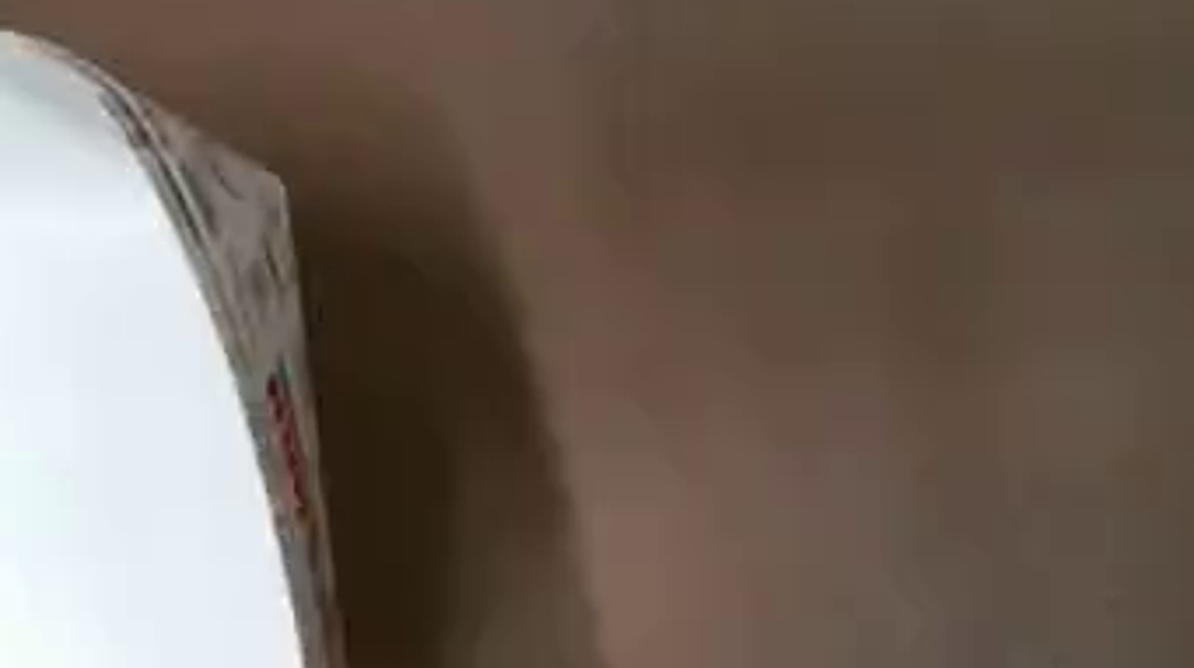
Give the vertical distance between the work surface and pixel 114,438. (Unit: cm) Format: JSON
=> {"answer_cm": 2.1}
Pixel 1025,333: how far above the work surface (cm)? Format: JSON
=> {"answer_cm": 0.0}
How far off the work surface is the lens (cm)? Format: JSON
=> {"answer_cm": 17.2}
